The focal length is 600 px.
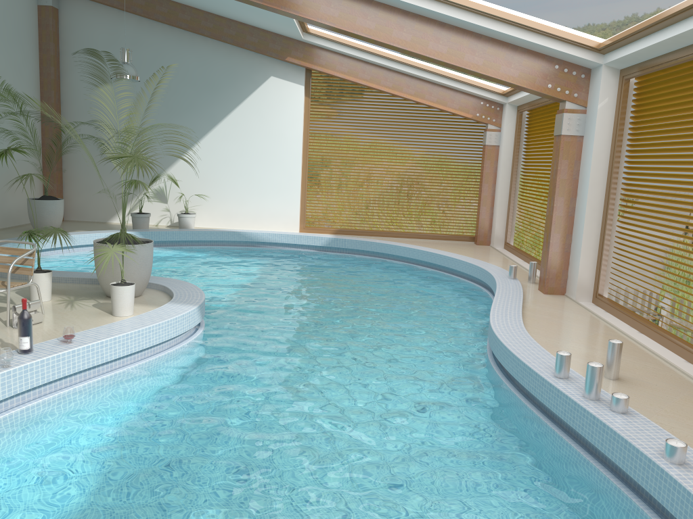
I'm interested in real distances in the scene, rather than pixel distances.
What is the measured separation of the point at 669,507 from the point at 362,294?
5.88m

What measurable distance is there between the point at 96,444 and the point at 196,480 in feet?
2.81

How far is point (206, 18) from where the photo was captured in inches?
499

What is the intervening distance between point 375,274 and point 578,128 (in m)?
4.21

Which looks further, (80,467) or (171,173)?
(171,173)

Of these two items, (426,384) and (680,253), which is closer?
(426,384)

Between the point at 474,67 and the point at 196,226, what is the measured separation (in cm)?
794

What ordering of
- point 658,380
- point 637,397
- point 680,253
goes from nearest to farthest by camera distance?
1. point 637,397
2. point 658,380
3. point 680,253

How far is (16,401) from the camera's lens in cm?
456

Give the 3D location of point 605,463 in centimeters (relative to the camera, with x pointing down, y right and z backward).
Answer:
(140, 178, -413)

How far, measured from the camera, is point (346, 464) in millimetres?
3925

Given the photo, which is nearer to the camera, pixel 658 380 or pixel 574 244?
pixel 658 380

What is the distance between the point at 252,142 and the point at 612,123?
800 centimetres

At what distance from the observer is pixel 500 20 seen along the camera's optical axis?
7.43 m

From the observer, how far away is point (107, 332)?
535 centimetres

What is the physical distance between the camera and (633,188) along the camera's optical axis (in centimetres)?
1593

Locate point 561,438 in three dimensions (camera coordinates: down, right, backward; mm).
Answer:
(1337, 1599, -4467)

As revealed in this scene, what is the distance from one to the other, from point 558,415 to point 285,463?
6.93 feet

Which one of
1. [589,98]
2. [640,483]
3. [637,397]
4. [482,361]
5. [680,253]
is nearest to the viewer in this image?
[640,483]

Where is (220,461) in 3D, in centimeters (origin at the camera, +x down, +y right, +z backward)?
(131, -82, -389)

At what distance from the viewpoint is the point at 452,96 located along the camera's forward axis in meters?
12.8

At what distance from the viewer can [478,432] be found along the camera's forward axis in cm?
450

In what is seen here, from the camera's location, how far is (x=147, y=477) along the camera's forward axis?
12.0 feet
